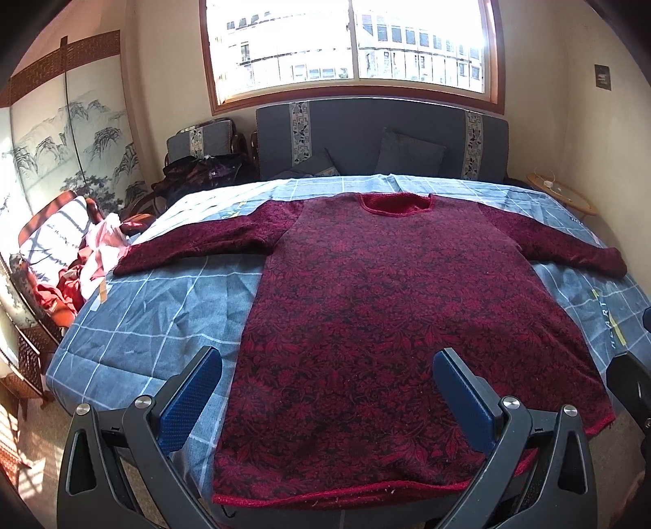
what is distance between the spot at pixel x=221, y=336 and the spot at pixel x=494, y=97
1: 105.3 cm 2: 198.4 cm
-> 2: 198.4 cm
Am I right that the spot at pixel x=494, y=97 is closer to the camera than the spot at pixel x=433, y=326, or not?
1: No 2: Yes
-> 1: No
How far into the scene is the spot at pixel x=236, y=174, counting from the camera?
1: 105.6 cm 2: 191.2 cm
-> 1: 105.6 cm
